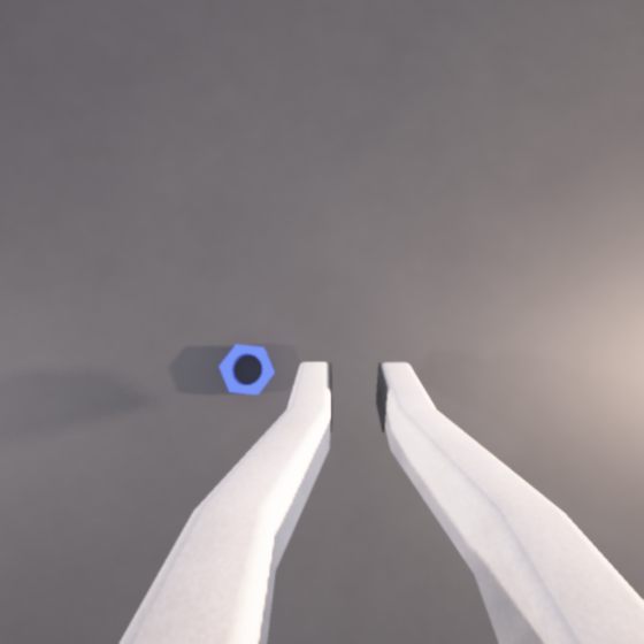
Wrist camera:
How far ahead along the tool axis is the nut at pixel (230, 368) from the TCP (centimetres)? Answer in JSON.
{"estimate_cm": 3}

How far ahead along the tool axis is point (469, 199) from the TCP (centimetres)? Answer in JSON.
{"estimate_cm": 9}

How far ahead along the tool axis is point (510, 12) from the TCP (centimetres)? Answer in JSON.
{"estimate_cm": 14}

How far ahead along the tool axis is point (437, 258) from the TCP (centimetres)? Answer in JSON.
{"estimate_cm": 7}

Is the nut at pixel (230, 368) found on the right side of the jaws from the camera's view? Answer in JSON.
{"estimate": false}

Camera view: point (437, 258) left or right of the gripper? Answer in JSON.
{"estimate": "right"}

